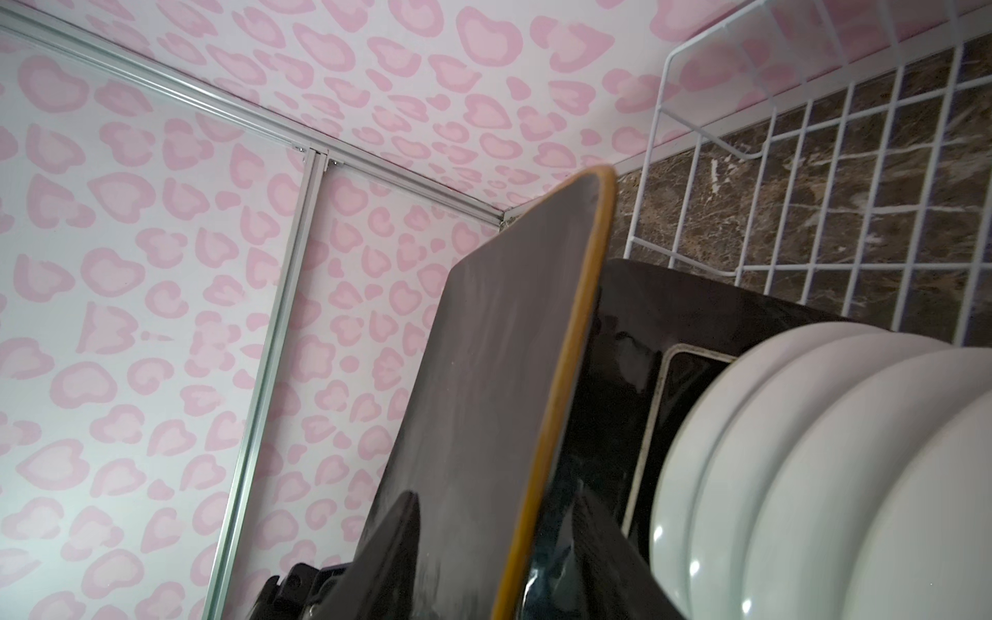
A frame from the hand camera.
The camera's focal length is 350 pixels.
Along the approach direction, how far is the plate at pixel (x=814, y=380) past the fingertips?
6.3 centimetres.

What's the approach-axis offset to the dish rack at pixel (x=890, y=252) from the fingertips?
18.1 centimetres.

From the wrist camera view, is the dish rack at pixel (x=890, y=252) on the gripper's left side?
Nope.

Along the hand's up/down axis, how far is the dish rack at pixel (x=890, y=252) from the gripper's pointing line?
Up 1.2 centimetres.

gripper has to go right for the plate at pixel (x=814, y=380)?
Yep.

